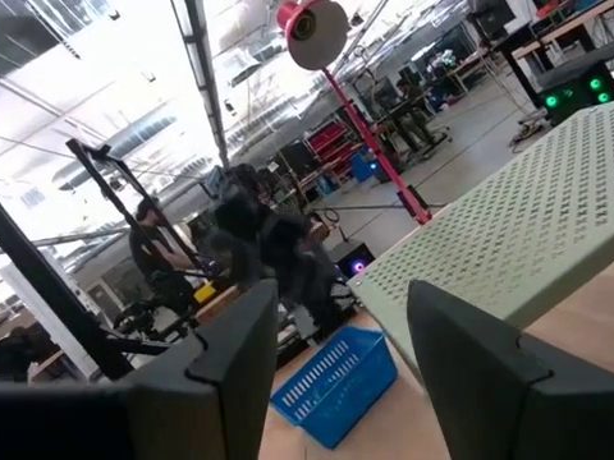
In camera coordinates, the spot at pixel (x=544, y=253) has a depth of 250 millimetres.
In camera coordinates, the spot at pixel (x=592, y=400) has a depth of 46 millimetres.
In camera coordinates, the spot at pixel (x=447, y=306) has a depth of 86 millimetres.
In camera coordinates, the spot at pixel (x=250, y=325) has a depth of 79 millimetres.
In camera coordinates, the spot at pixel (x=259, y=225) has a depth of 604 millimetres.
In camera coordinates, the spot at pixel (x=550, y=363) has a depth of 62 millimetres.
